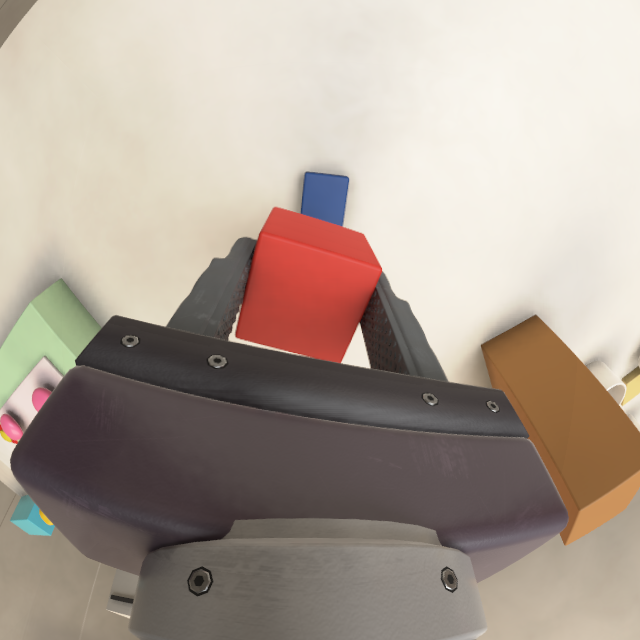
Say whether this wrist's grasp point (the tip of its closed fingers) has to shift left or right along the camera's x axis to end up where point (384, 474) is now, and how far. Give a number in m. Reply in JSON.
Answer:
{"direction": "right", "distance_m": 0.018}

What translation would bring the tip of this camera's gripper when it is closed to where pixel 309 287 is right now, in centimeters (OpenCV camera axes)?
(0.2, 1.2, -2.9)

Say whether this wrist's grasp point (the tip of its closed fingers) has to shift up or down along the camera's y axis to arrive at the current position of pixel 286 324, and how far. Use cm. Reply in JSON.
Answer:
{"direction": "down", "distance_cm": 3.0}

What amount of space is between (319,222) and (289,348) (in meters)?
0.08

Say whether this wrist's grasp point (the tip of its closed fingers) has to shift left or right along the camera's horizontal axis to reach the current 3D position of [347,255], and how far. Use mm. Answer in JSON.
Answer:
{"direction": "right", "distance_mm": 19}

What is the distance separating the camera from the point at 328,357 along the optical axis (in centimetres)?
17.6

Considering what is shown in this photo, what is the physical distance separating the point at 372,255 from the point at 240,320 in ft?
0.24

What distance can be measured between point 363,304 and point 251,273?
0.184 ft

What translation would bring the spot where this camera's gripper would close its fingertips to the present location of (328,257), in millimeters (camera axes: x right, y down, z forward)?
(11, -1, -36)

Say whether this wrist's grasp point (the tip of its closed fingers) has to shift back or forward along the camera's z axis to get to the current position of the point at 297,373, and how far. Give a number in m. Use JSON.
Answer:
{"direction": "back", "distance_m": 0.112}

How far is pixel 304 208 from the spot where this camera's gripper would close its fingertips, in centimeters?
9.5

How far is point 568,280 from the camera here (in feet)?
1.00

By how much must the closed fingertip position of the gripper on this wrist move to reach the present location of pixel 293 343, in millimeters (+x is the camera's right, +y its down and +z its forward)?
(-7, 40, -13)

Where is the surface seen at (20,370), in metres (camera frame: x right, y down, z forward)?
(-0.365, 0.061, 0.280)

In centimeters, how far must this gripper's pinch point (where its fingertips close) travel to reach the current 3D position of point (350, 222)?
11.3

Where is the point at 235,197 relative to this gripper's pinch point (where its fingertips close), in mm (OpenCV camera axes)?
(-65, -77, 77)

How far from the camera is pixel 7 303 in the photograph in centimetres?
29.9

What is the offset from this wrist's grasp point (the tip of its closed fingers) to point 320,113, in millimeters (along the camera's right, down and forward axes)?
(7, -137, 43)

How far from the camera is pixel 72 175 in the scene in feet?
0.77

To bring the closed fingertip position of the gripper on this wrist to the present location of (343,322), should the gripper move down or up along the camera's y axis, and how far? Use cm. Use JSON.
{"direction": "down", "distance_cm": 2.9}
